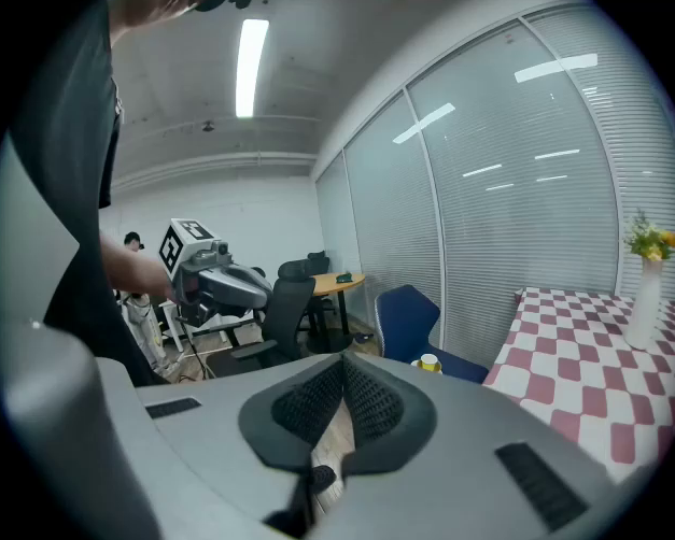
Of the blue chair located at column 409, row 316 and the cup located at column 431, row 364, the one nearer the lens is the cup.
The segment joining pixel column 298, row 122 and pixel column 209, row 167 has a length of one hundred seventy-four centimetres.
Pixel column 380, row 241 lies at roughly one hundred sixty-six centimetres from the camera.
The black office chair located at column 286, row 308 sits one hundred fifteen centimetres from the camera.
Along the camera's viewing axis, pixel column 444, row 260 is one hundred eight centimetres out.
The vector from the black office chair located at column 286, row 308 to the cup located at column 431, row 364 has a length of ninety-seven centimetres.
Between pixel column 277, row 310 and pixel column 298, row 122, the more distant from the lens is pixel column 298, row 122.
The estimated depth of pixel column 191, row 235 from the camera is twenty centimetres.
